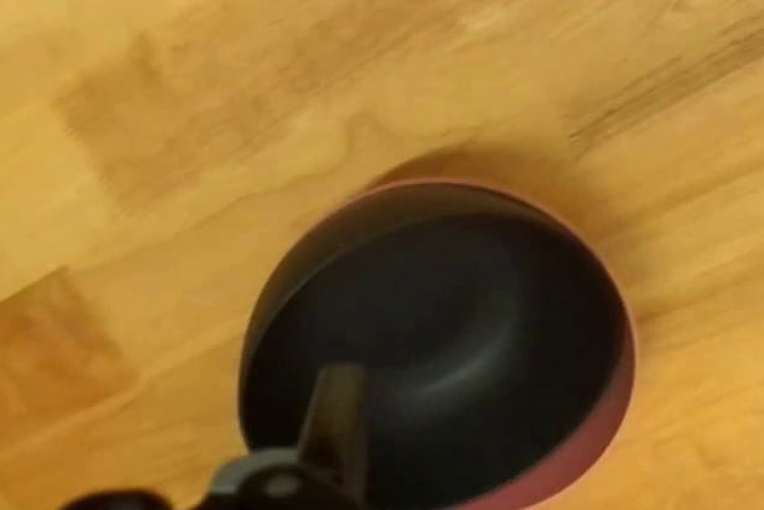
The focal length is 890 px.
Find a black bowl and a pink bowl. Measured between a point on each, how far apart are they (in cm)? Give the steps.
Black bowl: pixel (447, 349), depth ≈ 46.4 cm
Pink bowl: pixel (585, 453), depth ≈ 43.8 cm
Gap across the image ≈ 8.4 cm
Depth gap = 46.4 − 43.8 = 2.6 cm
Total distance = √(gap across the image² + depth gap²) = √(8.4² + 2.6²) = 8.8 cm
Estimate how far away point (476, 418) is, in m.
0.459
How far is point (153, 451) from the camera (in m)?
0.517
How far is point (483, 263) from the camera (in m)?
0.445
